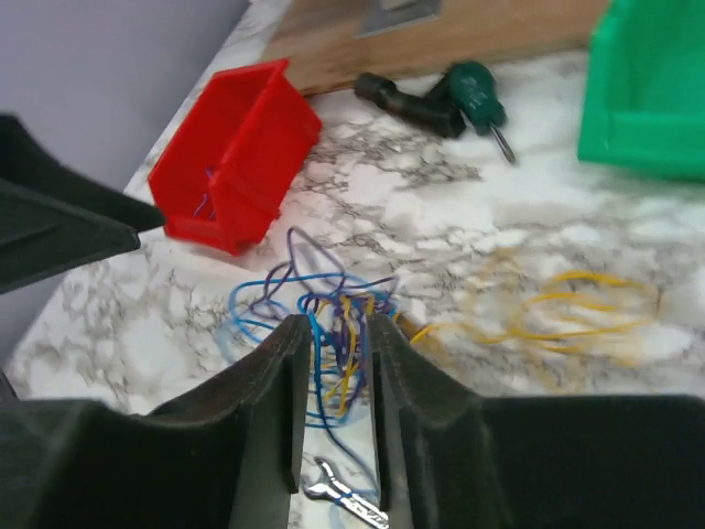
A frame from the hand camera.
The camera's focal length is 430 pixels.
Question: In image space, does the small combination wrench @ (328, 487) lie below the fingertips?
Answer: yep

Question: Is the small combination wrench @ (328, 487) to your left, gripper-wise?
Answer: yep

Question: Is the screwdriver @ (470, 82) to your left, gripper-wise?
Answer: nope

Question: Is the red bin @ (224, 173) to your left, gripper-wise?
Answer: yep

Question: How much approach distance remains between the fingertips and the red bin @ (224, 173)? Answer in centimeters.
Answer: 20.9 centimeters

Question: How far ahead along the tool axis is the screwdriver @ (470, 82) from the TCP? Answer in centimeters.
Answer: 23.2 centimeters

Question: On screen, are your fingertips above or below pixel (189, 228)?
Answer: below

